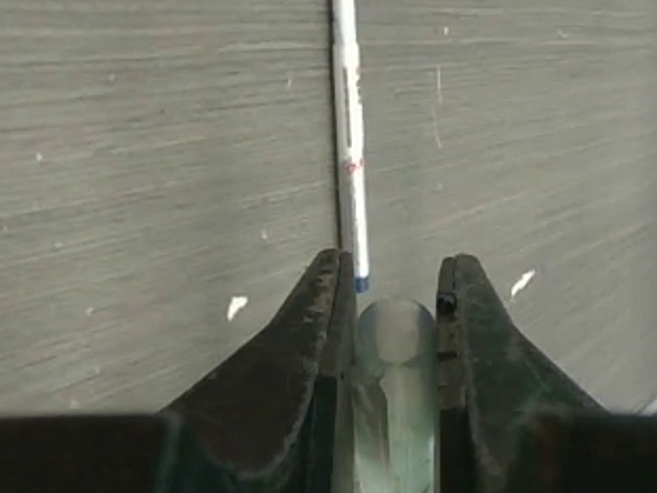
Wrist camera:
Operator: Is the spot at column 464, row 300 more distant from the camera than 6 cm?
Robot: Yes
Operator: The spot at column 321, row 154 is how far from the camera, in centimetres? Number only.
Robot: 35
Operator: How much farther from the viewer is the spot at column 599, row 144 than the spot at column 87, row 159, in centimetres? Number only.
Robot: 31
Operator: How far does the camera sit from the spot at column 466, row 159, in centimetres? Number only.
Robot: 44
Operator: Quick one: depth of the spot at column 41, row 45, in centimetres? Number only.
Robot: 25
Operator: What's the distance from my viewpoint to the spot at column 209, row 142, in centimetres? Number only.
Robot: 30
